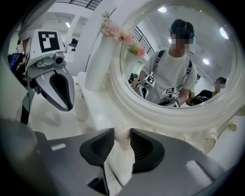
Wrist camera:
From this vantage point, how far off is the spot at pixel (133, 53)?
0.250 meters
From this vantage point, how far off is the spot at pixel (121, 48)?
0.233 meters
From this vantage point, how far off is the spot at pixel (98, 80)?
0.251 meters
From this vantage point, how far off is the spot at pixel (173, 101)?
0.240 meters
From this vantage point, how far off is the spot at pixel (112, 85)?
0.252 meters
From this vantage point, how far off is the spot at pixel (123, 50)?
0.246 meters
